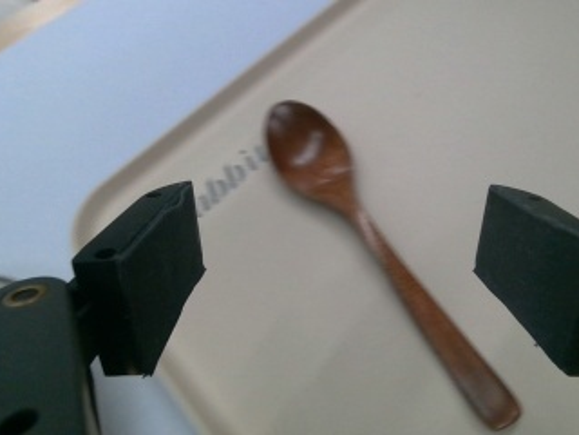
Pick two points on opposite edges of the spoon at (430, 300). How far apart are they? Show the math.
Physical size: about 18.5 cm
Endpoints: (271, 109), (519, 407)
Size in the image = sqrt((519 - 271)^2 + (407 - 109)^2) = 388 px
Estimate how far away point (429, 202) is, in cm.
19.9
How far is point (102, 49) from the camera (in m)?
0.315
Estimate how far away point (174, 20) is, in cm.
31.8
